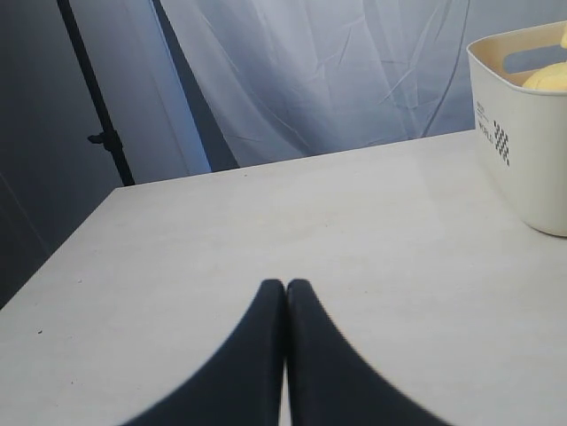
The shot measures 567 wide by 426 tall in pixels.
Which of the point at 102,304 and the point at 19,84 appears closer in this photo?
the point at 102,304

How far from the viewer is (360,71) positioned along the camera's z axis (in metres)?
0.78

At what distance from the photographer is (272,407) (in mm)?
65

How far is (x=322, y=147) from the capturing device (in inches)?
35.28

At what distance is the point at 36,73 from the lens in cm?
97.8

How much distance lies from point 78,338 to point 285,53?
576mm

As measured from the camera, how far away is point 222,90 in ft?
2.93

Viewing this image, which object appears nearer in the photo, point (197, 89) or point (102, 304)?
point (102, 304)

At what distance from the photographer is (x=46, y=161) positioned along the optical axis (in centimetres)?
112.3

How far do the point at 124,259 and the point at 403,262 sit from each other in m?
0.34

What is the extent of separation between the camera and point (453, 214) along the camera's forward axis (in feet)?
1.55

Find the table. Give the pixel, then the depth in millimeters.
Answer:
[265,222], 550 millimeters

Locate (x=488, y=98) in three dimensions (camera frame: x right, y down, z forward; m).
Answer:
(0.210, -0.097, 0.447)

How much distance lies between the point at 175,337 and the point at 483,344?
259mm

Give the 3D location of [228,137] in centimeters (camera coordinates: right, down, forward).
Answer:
(-11.9, -12.4, 96.4)

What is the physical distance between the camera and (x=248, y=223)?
0.56m

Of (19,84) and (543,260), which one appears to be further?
(19,84)

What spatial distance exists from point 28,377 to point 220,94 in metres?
0.63
